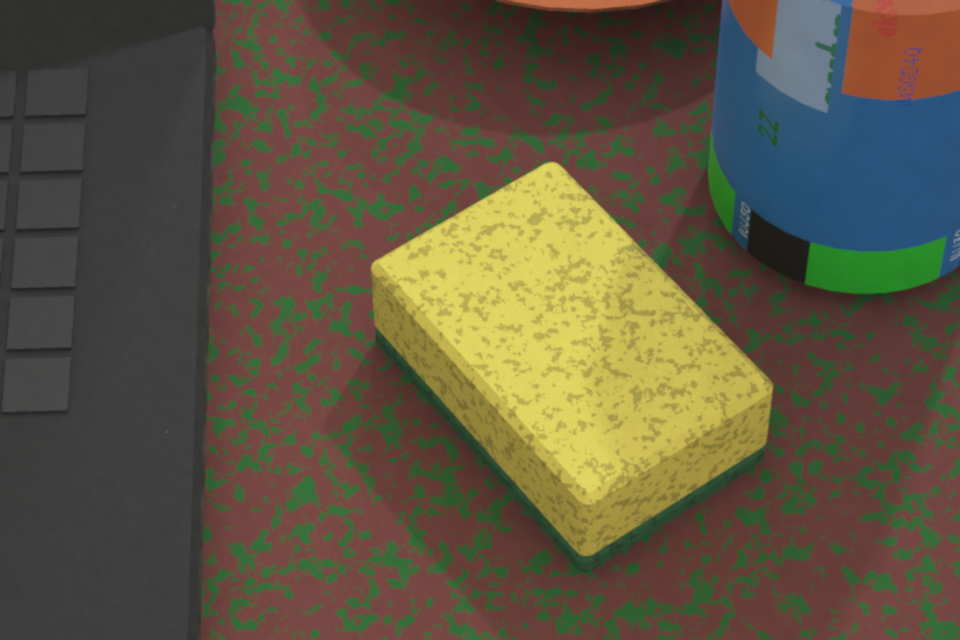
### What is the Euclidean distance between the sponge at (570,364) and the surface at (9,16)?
19.7 cm

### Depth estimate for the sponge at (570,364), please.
71.0 cm

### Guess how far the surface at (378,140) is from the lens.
79.4 cm

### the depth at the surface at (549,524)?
71.4 cm

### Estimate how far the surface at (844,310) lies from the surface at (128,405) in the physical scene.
18.2 cm

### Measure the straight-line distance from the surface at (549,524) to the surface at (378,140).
13.3 cm

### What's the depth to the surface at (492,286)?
72.4 cm

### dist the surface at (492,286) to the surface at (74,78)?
14.0 cm

